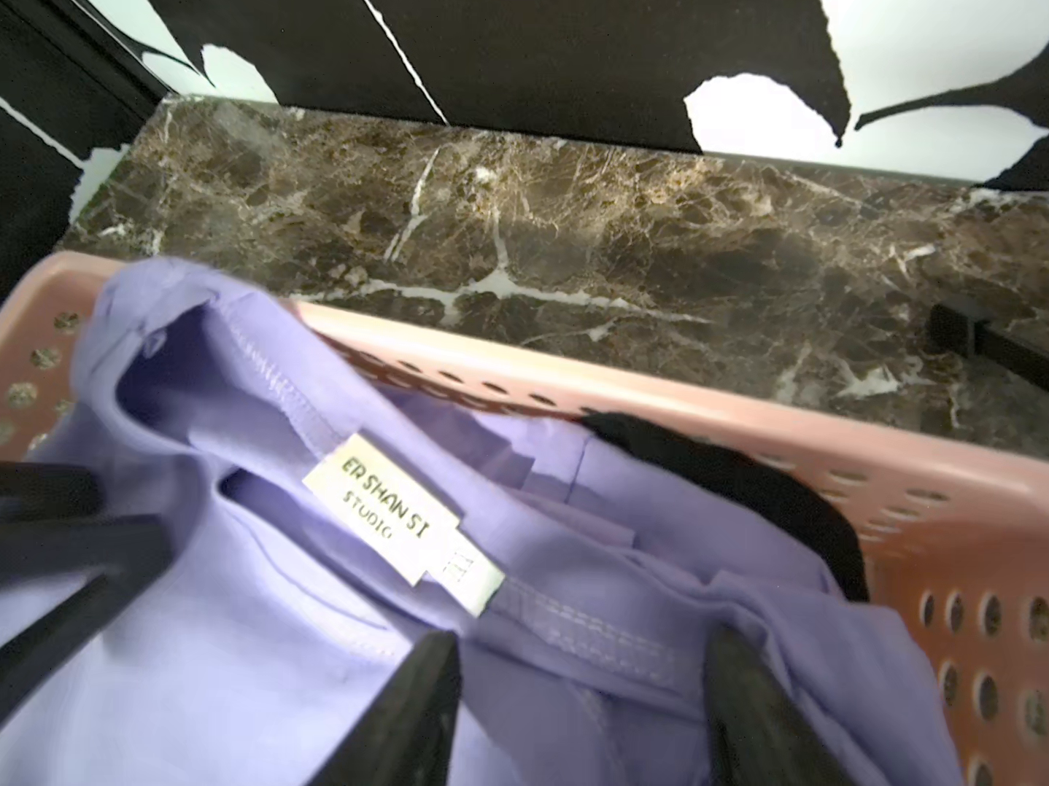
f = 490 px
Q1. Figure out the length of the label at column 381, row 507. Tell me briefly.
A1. 5.2 cm end to end.

